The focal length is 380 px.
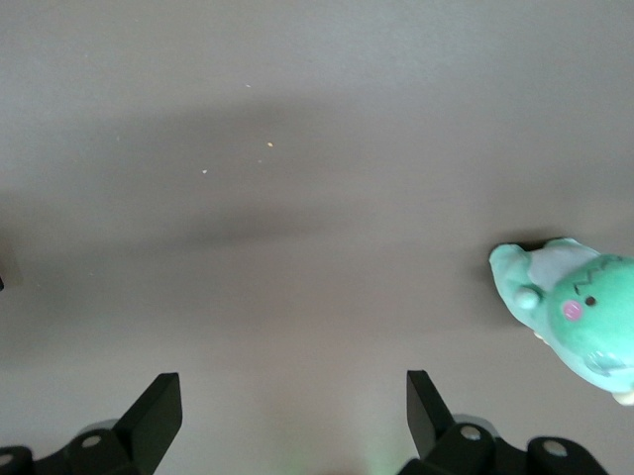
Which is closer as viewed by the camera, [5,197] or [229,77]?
[229,77]

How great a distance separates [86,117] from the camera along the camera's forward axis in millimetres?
407

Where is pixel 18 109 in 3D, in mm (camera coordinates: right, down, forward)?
(-320, -138, 404)

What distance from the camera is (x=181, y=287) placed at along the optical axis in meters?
0.486

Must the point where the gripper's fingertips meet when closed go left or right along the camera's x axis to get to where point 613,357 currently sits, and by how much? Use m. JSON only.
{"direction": "right", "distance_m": 0.251}

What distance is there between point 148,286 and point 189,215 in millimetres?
116

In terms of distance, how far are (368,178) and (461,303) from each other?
0.206 metres

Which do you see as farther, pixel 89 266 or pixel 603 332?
pixel 89 266

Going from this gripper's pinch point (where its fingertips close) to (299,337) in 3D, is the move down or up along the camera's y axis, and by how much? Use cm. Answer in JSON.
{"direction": "down", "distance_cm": 7.3}

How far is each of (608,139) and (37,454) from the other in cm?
90.3

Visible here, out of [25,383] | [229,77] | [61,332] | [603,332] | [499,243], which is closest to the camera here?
[603,332]

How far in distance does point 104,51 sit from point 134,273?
0.827 feet

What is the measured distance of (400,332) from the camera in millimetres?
508

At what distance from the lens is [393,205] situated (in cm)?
44.1

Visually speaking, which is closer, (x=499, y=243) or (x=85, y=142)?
(x=85, y=142)

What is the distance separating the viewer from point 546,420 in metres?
0.568

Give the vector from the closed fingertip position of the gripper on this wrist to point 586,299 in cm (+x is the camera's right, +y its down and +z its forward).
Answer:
(23.7, -0.9, 15.7)

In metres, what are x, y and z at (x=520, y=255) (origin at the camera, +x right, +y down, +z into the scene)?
(0.226, 0.019, 0.428)

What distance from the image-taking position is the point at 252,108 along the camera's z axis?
40.2cm

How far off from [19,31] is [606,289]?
1.935ft

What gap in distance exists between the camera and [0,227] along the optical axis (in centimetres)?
45.6

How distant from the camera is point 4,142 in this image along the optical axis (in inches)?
16.43

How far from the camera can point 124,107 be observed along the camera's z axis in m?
0.403

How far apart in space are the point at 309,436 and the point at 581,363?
15.82 inches

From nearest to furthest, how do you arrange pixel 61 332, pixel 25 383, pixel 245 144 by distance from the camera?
pixel 245 144 → pixel 61 332 → pixel 25 383

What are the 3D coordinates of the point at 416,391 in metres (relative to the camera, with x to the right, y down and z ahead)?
(0.034, 0.054, 0.135)

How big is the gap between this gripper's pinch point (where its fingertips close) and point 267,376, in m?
0.403
